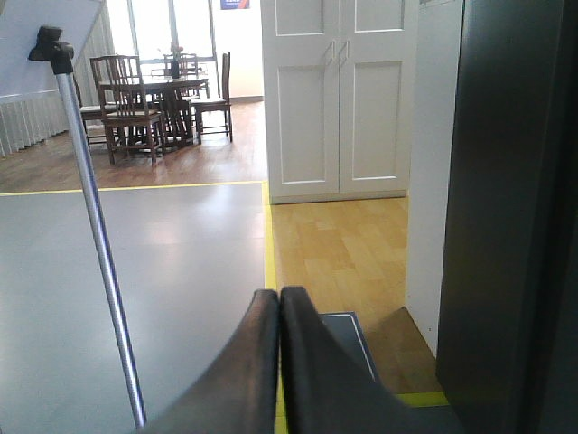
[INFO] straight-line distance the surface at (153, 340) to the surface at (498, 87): 1.44m
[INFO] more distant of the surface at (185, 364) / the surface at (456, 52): the surface at (185, 364)
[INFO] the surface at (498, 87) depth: 0.91m
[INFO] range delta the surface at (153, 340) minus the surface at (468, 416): 0.53m
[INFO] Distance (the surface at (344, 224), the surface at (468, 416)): 1.55m
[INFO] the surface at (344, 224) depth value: 2.67m
